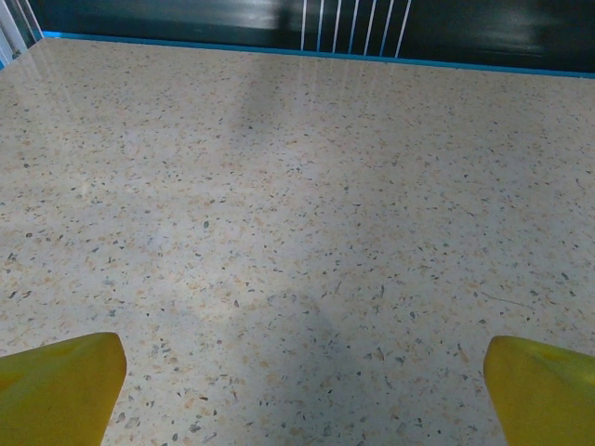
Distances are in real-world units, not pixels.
Euclidean distance the spot at pixel (202, 248) to the spot at pixel (490, 425): 16.4 cm
the spot at pixel (211, 116) depth value: 30.3 cm
foreground pick, the spot at pixel (550, 195) vs the spot at pixel (17, 219): The spot at pixel (17, 219)
the spot at pixel (337, 140)-the spot at pixel (202, 248) closer to camera: The spot at pixel (202, 248)
